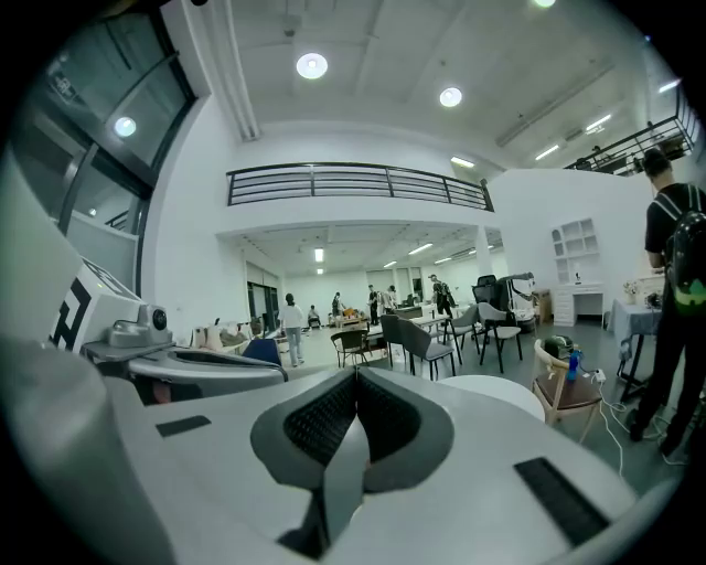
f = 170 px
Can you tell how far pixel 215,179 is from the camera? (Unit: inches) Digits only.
82.2

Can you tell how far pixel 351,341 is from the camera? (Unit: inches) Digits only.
84.3

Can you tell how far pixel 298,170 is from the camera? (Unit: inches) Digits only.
108.4

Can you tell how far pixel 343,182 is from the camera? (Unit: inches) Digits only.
117.7

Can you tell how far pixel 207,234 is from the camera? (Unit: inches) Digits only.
80.4

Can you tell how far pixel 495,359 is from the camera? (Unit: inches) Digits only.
70.5

